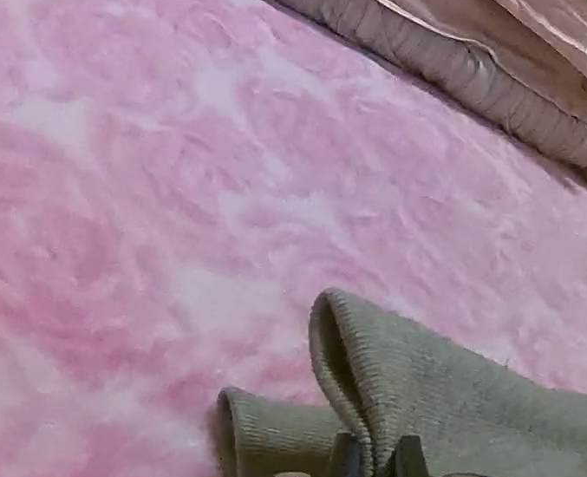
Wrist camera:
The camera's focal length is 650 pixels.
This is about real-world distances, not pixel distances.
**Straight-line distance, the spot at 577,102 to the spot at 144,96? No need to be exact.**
Straight line: 62 centimeters.

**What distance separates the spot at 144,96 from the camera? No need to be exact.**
I'd estimate 38 centimeters.

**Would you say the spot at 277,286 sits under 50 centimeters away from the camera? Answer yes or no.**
Yes.

